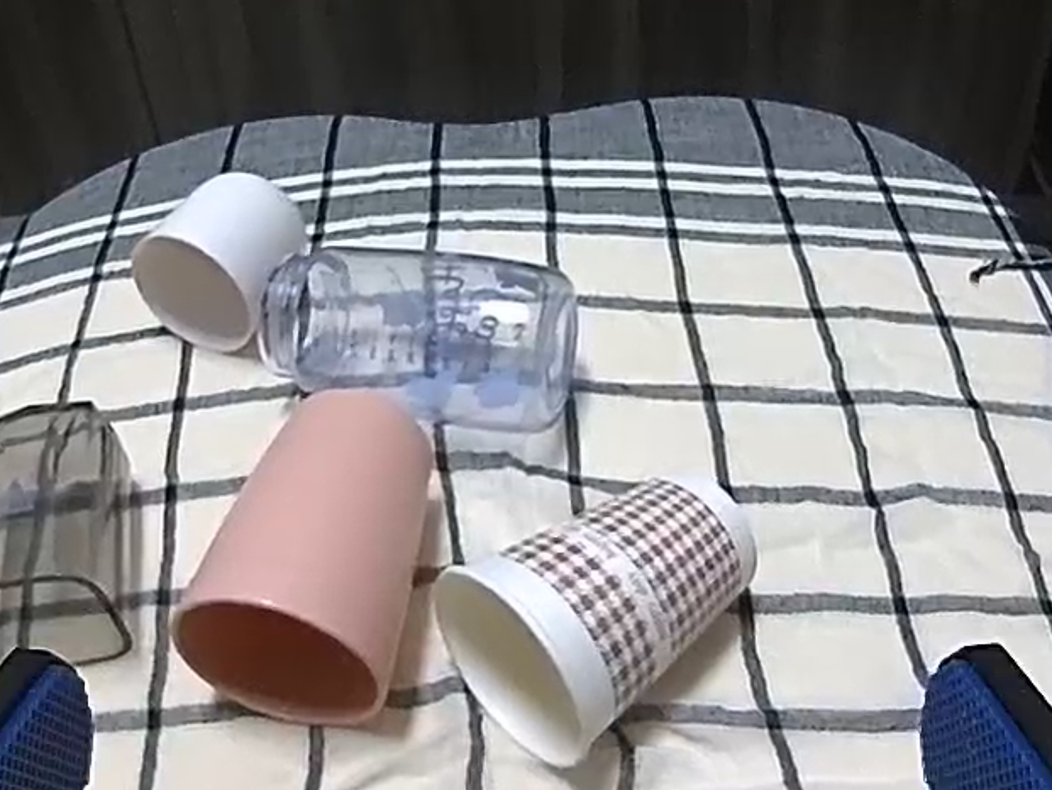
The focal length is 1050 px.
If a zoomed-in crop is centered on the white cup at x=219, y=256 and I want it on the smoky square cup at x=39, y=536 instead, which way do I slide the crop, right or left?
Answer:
Left
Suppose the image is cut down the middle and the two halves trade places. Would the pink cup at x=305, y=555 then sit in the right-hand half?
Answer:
Yes
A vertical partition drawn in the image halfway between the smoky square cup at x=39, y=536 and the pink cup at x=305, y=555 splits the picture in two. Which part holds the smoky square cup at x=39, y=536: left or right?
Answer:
Left
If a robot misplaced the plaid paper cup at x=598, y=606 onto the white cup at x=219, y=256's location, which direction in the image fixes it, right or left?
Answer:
Right
